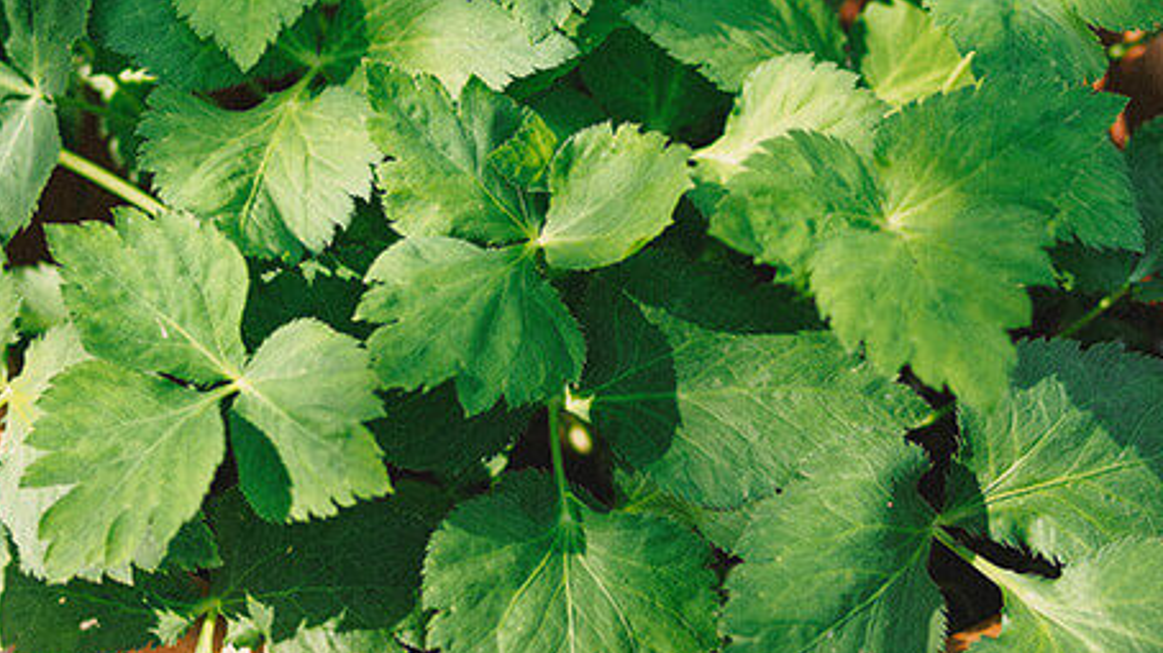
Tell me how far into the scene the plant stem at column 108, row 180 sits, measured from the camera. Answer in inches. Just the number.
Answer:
26.2
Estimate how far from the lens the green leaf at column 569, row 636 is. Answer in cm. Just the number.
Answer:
61.1
